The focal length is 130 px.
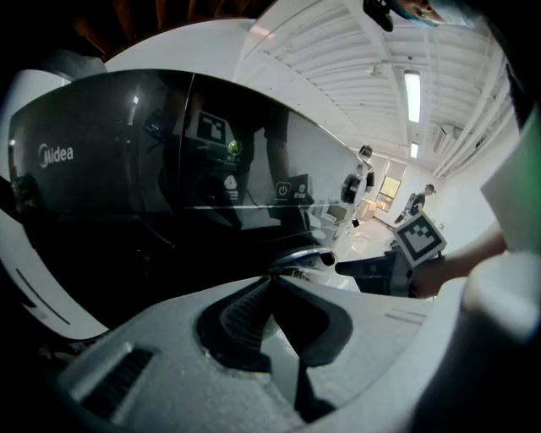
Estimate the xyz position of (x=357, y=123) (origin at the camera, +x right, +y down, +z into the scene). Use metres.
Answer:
(2.614, -2.727, 2.933)

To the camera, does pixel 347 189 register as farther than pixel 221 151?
Yes

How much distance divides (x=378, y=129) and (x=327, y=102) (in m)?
1.748

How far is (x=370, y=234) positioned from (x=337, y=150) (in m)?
3.843

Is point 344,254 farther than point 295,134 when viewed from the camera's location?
Yes

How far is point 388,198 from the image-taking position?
3.871 m

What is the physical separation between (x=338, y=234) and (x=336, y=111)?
4.184 m

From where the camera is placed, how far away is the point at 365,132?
3.239 m

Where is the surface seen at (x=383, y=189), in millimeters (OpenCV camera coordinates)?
(4427, -959, 4008)

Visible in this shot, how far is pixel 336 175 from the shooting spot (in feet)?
0.542

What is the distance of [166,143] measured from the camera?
6.5cm

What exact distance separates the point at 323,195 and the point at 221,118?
145mm

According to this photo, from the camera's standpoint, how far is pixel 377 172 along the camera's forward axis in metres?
4.085

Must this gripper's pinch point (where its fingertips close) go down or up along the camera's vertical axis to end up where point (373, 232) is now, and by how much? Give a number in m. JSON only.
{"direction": "down", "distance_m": 0.505}

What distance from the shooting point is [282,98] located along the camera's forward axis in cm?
288.8

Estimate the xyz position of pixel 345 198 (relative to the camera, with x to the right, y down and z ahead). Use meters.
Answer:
(0.136, -0.028, 0.212)

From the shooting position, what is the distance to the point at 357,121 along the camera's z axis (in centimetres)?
283.2

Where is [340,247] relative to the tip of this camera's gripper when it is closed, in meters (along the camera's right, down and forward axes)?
(1.227, 0.546, 1.947)

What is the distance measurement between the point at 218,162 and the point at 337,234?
280mm

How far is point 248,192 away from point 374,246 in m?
3.343

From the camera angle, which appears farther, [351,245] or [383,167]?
[383,167]

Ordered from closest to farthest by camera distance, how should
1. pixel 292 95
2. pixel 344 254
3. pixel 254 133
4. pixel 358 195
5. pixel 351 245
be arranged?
pixel 254 133
pixel 358 195
pixel 344 254
pixel 351 245
pixel 292 95

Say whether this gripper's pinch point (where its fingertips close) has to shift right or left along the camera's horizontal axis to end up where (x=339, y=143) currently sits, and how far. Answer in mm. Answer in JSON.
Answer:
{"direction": "right", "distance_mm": 82}

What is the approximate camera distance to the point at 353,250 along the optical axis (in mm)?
2045

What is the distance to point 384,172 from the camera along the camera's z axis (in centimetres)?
388.4

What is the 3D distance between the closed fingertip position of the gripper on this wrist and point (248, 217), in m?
0.057

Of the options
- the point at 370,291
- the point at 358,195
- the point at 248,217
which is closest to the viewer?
the point at 248,217
